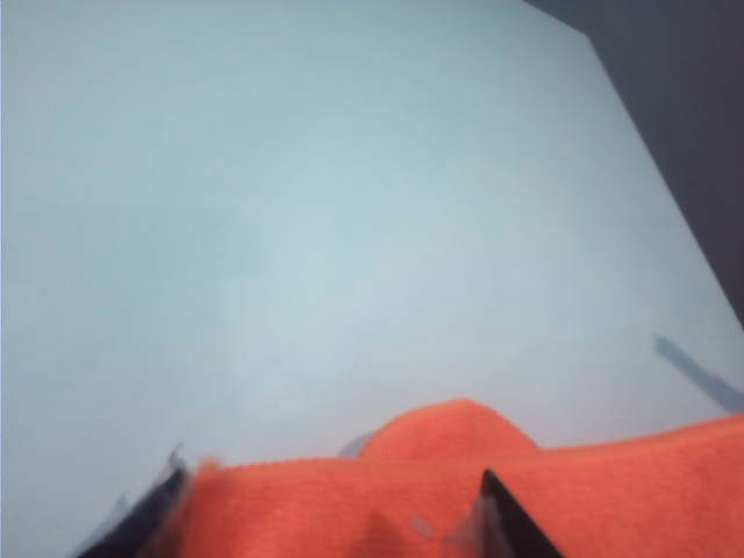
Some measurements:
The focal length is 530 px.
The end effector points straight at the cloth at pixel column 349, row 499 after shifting 0.000 m to the right and 0.038 m down.
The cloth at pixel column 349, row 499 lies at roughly 0.138 m from the camera.
